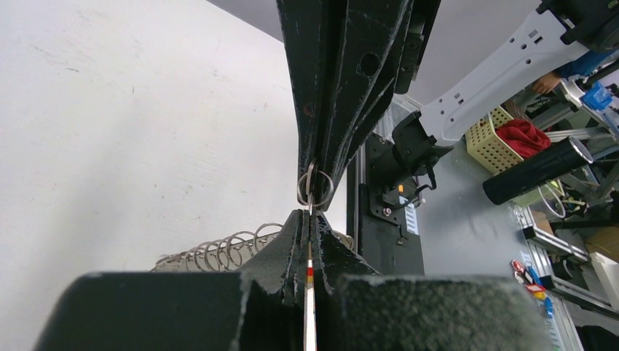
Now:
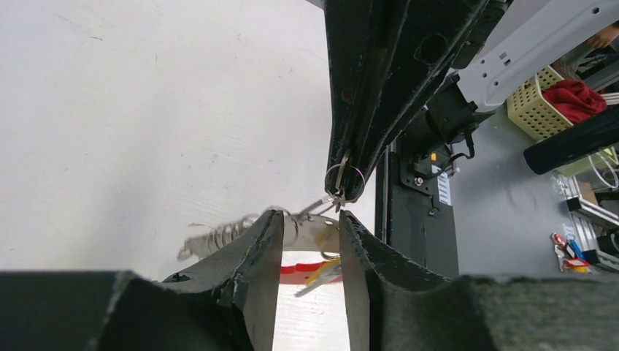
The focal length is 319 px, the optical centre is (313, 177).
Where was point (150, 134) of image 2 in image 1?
[123, 164]
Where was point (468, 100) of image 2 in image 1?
[428, 134]
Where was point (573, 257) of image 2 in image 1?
[531, 282]
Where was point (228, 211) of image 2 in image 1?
[200, 241]
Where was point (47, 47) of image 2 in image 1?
[20, 76]
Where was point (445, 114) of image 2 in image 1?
[409, 148]
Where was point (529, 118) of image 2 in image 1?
[486, 153]
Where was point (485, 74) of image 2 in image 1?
[442, 112]
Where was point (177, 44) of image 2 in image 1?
[154, 78]
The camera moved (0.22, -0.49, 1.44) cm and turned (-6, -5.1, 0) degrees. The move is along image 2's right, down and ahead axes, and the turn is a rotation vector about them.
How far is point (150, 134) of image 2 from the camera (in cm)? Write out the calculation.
Same point in image 1: (123, 164)
Lens distortion: small
Corrected for the turn = (123, 164) rotated by (6, 5.1, 0) degrees = (158, 132)
Parallax in x = 158 - 150 = 8 px, too small to triangulate
Depth by eye: about 36.6 cm
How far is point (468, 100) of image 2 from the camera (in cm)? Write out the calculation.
Same point in image 1: (428, 134)
Lens distortion: small
Corrected for the turn = (428, 134) rotated by (6, 5.1, 0) degrees = (464, 97)
Parallax in x = 464 - 468 = -4 px, too small to triangulate
Depth by eye: about 42.7 cm
